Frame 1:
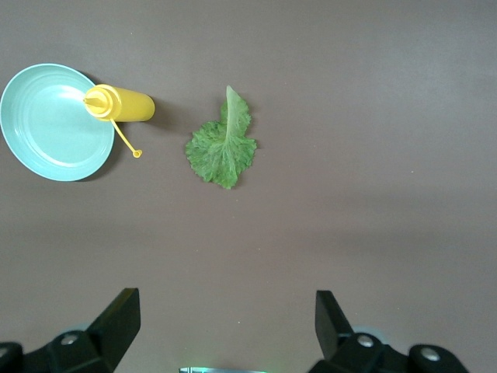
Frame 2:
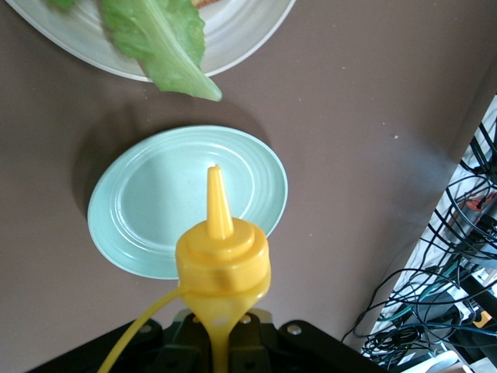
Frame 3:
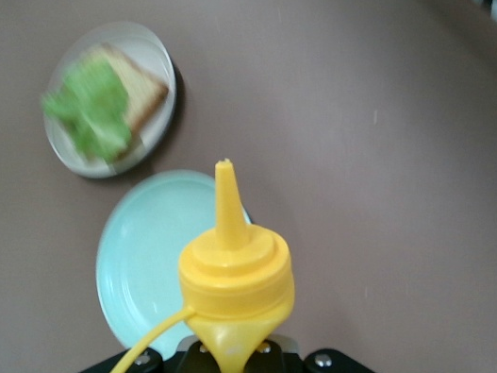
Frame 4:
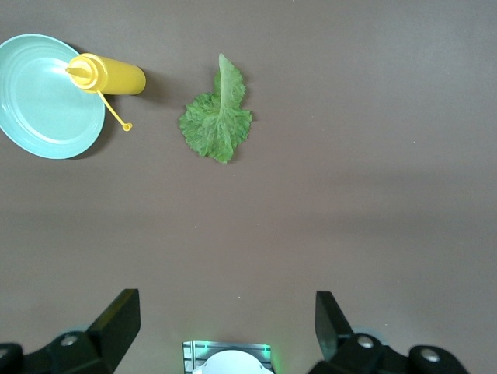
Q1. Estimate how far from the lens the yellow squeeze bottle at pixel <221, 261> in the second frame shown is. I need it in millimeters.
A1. 106 mm.

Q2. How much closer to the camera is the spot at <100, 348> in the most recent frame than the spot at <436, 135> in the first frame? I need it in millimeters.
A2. 412 mm.

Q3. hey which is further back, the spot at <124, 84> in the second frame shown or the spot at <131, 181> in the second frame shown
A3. The spot at <131, 181> in the second frame shown.

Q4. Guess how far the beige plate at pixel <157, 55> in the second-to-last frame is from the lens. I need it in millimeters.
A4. 473 mm.

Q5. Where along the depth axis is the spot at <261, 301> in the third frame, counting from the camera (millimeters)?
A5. 109 mm.

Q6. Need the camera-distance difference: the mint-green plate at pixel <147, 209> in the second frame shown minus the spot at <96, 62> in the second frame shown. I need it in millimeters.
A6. 110 mm.

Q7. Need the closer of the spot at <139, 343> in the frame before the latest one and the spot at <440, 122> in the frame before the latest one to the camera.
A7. The spot at <139, 343> in the frame before the latest one.

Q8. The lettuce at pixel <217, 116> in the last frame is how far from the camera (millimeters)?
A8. 502 mm.

